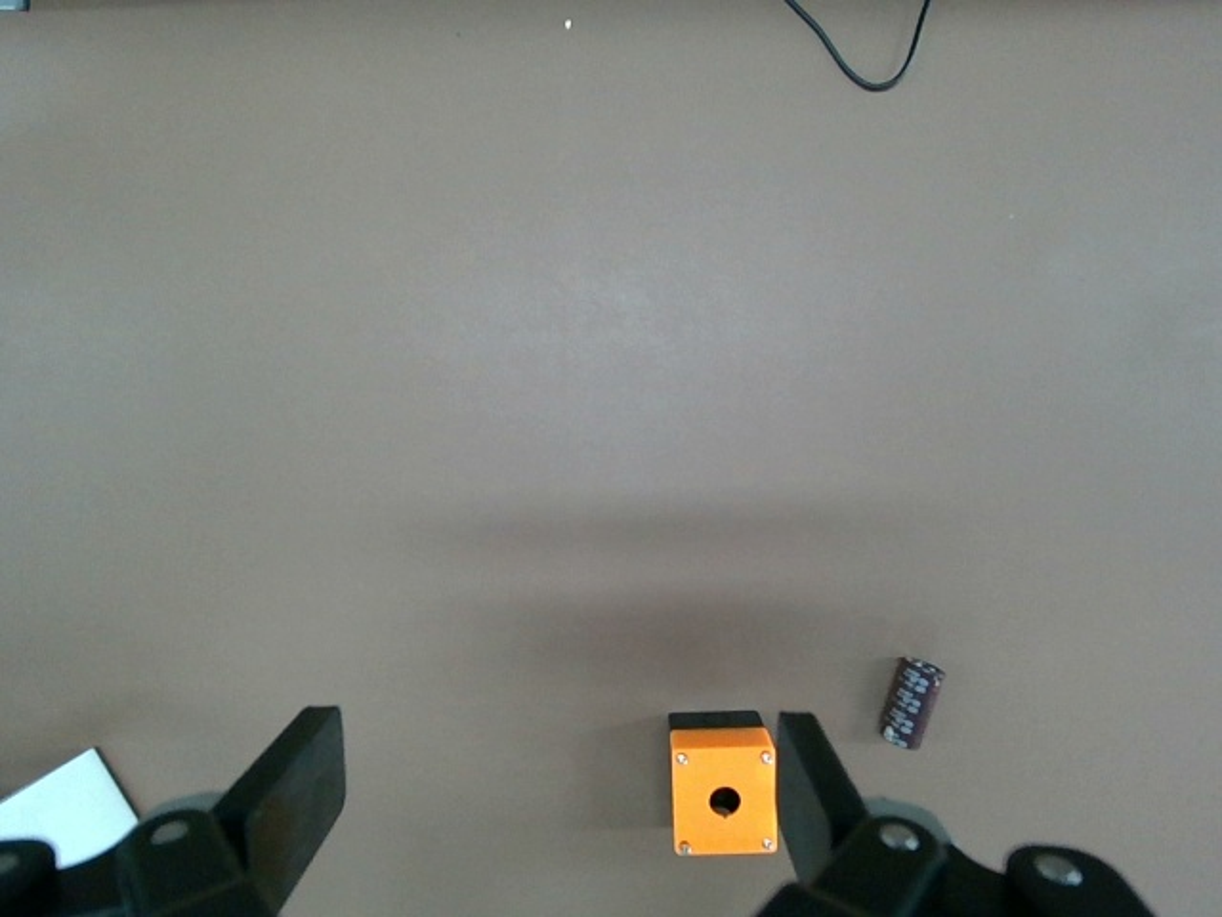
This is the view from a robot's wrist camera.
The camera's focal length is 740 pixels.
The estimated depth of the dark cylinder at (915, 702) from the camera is 54.2 centimetres.
